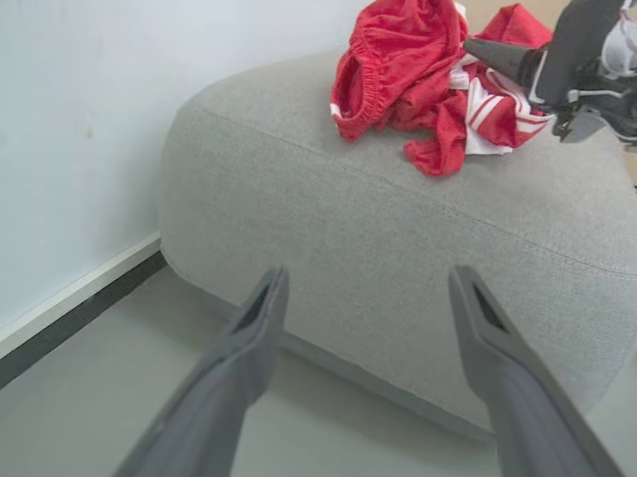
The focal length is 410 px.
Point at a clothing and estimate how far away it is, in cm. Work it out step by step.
Pixel: (412, 86)
Endpoints: (359, 15), (465, 154)
Span in the image = √((465 - 359)² + (154 - 15)²) = 175 px
Actual span ≈ 18.4 cm
Depth = focal length × actual span / span in the image = 410 × 18.4 / 175 = 43.1 cm
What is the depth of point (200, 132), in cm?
43.1
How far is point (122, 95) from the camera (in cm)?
46.1
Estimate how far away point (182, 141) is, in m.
0.441
